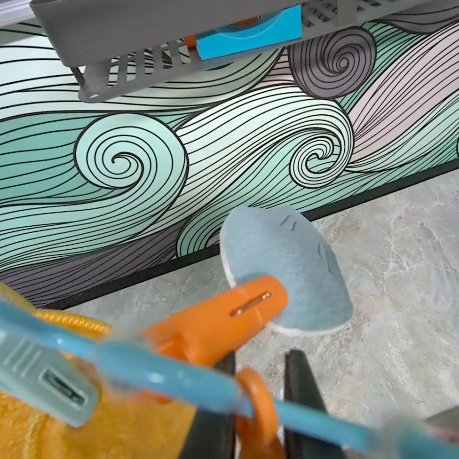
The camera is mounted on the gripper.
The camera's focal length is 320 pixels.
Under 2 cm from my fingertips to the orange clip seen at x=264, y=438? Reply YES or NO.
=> NO
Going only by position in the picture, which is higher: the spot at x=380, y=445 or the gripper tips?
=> the gripper tips
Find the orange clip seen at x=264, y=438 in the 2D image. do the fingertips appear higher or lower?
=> higher
